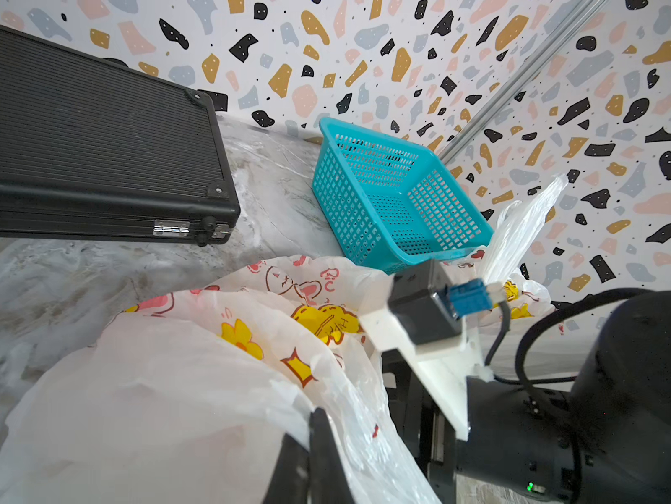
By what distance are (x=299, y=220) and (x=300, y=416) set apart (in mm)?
367

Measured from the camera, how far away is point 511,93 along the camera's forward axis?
2.435 feet

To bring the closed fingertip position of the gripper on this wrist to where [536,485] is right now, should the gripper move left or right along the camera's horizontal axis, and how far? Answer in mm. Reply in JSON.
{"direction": "right", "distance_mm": 114}

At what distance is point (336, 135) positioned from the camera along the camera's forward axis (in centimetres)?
46.2

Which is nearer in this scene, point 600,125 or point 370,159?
point 370,159

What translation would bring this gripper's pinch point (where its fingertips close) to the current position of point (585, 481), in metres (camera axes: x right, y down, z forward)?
(0.131, 0.052, 0.054)

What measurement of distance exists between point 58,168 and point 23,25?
0.252 metres

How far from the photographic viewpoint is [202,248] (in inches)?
12.38

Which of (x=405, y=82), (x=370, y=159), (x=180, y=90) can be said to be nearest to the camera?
(x=180, y=90)

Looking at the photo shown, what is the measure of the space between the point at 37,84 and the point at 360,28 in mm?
446

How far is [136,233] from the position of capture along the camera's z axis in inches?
10.28

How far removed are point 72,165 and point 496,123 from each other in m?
0.878

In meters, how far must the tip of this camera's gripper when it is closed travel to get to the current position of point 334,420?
0.033

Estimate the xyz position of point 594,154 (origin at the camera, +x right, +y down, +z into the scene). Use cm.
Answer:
(53.9, -19.0, 65.0)

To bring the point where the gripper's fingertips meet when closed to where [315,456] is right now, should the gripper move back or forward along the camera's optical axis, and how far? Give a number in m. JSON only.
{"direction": "back", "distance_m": 0.023}

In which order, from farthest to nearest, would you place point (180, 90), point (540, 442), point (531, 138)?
point (531, 138), point (180, 90), point (540, 442)

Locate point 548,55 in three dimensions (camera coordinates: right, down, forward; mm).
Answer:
(472, -411, 691)

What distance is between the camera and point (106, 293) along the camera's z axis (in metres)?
0.235

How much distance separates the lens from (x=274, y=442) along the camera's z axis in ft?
0.317

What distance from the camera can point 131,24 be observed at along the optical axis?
350 millimetres

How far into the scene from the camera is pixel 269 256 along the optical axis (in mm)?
366

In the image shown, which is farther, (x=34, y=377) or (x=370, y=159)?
(x=370, y=159)

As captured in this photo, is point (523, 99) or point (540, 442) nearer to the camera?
point (540, 442)

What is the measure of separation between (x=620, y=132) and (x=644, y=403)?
722mm

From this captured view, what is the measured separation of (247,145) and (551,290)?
730 mm

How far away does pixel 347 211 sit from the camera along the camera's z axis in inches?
16.33

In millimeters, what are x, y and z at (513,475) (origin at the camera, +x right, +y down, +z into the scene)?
(96, 114, 159)
